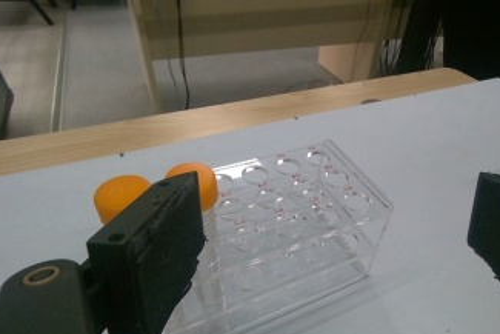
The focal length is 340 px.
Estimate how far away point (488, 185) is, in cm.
9.0
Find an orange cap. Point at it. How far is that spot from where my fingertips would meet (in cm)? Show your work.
Where the fingertips would meet: at (330, 190), depth ≈ 11.2 cm
Orange cap: at (120, 190), depth ≈ 12.7 cm
Forward = object depth − fingertip depth = 12.7 − 11.2 = 1.5 cm
Right of the fingertips ≈ -7.9 cm
Down from the fingertips ≈ 0.0 cm
Straight-line distance = √(forward² + right² + down²) = √(1.5² + (-7.9)² + 0.0²) = 8.0 cm
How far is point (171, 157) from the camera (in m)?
0.339
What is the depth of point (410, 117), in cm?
44.1
